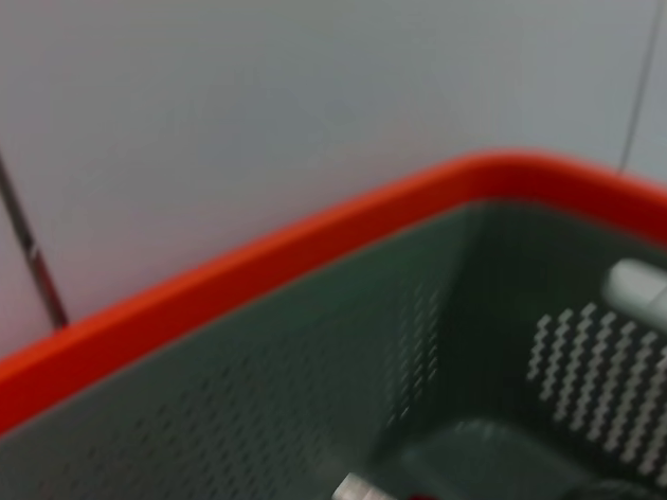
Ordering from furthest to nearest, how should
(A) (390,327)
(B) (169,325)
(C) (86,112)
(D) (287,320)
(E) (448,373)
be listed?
1. (E) (448,373)
2. (A) (390,327)
3. (D) (287,320)
4. (B) (169,325)
5. (C) (86,112)

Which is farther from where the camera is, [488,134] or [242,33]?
[488,134]

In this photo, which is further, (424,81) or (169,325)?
(424,81)

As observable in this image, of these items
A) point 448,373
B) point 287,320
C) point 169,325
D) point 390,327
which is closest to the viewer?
point 169,325

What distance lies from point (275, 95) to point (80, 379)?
0.418ft

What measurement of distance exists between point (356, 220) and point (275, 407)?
9.7cm

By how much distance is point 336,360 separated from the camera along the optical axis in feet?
1.036

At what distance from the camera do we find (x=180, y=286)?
0.795 ft

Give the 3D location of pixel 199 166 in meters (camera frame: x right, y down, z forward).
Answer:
(-0.051, -0.032, 0.246)

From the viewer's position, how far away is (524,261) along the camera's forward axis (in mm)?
333

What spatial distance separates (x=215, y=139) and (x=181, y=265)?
0.182 ft

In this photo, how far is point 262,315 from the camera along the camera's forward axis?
0.271 m

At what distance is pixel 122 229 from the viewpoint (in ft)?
0.784

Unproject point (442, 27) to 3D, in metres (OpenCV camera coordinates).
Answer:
(0.049, -0.100, 0.292)

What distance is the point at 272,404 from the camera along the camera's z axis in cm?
30.1

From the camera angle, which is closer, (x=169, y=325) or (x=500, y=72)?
(x=169, y=325)

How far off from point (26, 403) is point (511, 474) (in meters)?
0.275

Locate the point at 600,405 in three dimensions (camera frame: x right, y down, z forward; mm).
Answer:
(142, 82, 346)

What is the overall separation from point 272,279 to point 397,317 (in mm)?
89

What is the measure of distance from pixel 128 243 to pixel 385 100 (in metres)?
0.129

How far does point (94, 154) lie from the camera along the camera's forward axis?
0.707ft

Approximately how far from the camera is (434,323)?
1.154 ft

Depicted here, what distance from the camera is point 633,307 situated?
312 millimetres
